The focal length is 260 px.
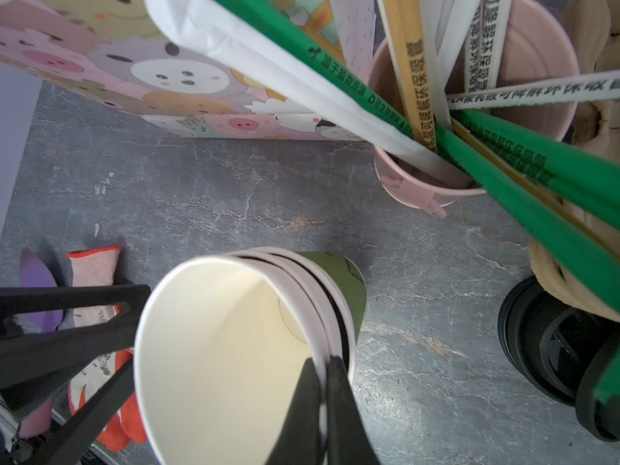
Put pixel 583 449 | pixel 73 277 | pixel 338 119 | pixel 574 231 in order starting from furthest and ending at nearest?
pixel 73 277 > pixel 583 449 > pixel 338 119 > pixel 574 231

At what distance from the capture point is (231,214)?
11.26 inches

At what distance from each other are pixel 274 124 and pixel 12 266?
1.463 ft

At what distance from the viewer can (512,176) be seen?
10.5 centimetres

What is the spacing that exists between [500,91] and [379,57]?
0.069 meters

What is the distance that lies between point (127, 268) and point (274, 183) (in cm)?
21.5

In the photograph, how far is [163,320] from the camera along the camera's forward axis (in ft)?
0.361

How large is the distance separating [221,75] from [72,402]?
1.313 ft

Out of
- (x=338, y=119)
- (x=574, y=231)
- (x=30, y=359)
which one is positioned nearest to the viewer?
(x=574, y=231)

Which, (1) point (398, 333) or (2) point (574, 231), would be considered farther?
(1) point (398, 333)

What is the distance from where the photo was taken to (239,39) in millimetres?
73

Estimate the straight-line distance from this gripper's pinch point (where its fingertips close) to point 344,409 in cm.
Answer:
2.4

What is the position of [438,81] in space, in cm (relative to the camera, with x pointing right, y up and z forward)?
(6.3, 6.9, 12.5)

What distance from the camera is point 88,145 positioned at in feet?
1.127

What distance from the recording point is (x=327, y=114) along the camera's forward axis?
10.2cm

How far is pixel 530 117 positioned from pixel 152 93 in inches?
8.79

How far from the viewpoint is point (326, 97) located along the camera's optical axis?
9.7 cm

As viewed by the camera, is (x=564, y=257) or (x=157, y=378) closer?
(x=564, y=257)

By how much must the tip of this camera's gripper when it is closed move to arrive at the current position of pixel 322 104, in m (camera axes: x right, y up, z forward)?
(0.001, 0.094, 0.001)

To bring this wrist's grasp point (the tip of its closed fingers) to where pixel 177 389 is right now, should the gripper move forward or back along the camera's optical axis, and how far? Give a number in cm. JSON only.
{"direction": "forward", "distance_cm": 2.2}

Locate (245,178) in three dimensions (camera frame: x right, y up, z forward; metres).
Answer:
(-0.069, 0.055, 0.280)

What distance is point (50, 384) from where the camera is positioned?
142 mm

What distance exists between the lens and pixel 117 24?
0.322ft

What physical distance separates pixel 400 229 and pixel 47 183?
1.519ft

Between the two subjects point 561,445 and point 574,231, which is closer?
point 574,231

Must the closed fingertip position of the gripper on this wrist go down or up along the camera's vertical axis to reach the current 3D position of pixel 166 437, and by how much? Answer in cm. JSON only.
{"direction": "down", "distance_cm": 2.8}

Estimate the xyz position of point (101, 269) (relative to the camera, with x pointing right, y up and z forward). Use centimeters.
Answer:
(-24.2, -4.0, 31.4)
